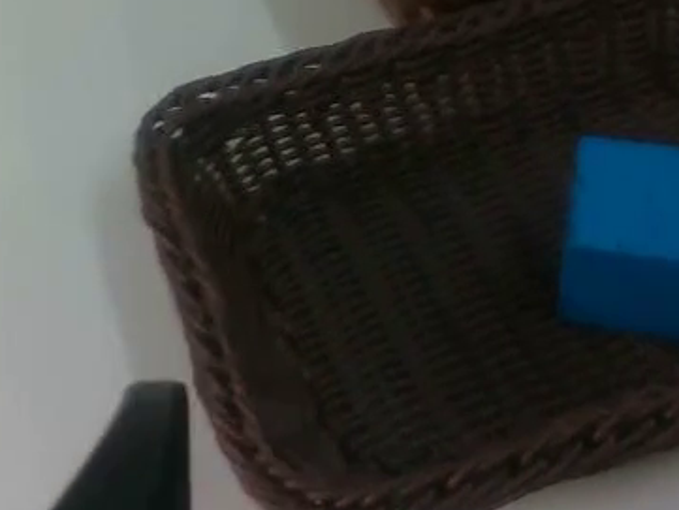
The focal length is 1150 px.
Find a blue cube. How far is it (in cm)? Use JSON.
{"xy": [646, 253], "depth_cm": 39.2}
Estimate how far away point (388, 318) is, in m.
0.44
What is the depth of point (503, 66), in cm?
47.9
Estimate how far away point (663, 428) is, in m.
0.36
